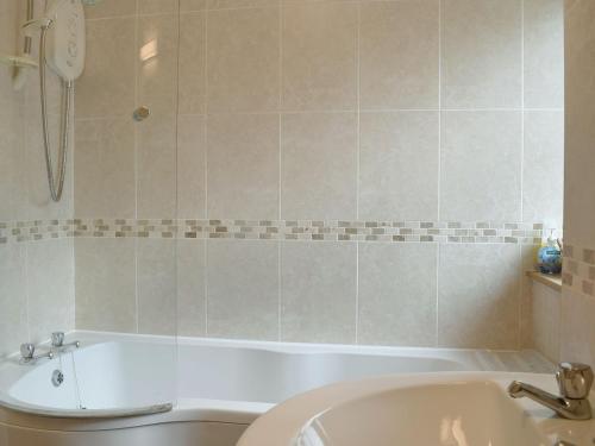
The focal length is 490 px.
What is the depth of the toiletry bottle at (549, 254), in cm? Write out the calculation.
Edges: (550, 229), (548, 274)
True size ~ 18.5 cm
Apparent size = sqrt((550 - 548)**2 + (274 - 229)**2) = 45 px
Depth = focal length * true size / apparent size = 490 * 18.5 / 45 = 201.4 cm
